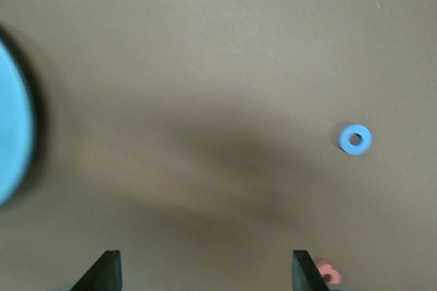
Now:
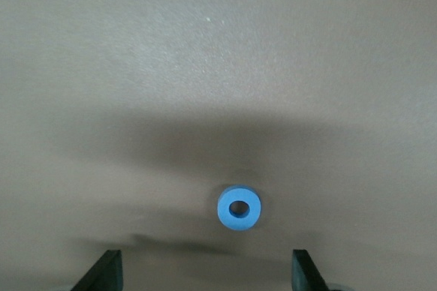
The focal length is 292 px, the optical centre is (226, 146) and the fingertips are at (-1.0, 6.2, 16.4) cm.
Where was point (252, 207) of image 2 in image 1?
[364, 138]
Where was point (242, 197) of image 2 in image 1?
[358, 131]
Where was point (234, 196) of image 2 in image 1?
[354, 130]
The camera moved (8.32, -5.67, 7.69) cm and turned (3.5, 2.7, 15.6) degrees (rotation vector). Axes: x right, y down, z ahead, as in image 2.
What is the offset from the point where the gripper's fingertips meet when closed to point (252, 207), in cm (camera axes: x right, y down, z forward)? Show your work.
Match in image 1: (364, 138)
Lens distortion: small
With the camera's turn undone = (364, 138) rotated by (-3.5, -2.7, -15.6) degrees = (343, 121)
Shift in x = 343 - 252 = 91 px
Pixels from centre = 343 - 226 = 117 px
Depth = (focal length × move right - pixels from centre × move ahead) / shift = (292 × 8.32 - 117 × 7.69) / 91 = (2429.44 - 899.73) / 91 = 1529.71 / 91 = 16.8 cm
Right of the camera = (x - centre x) × depth / focal length = (252 - 226) × 16.8 / 292 = 1.5 cm
Down from the camera = (y - centre y) × depth / focal length = (207 - 146) × 16.8 / 292 = 3.5 cm
Offset = (right, down, depth) - fingertips = (1.5, 3.5, 16.8) - (-1.0, 6.2, 16.4) = (2.5, -2.7, 0.4) cm
If I closed now, would that point be between the fingertips? no
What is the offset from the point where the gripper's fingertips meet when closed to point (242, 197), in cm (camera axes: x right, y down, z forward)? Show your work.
Match in image 1: (358, 131)
Lens distortion: small
With the camera's turn undone = (358, 131) rotated by (-3.5, -2.7, -15.6) degrees = (335, 116)
Shift in x = 335 - 242 = 93 px
Pixels from centre = 335 - 226 = 109 px
Depth = (focal length × move right - pixels from centre × move ahead) / shift = (292 × 8.32 - 109 × 7.69) / 93 = (2429.44 - 838.21) / 93 = 1591.23 / 93 = 17.1 cm
Right of the camera = (x - centre x) × depth / focal length = (242 - 226) × 17.1 / 292 = 0.9 cm
Down from the camera = (y - centre y) × depth / focal length = (197 - 146) × 17.1 / 292 = 3.0 cm
Offset = (right, down, depth) - fingertips = (0.9, 3.0, 17.1) - (-1.0, 6.2, 16.4) = (1.9, -3.2, 0.7) cm
If I closed now, would that point be between the fingertips? no
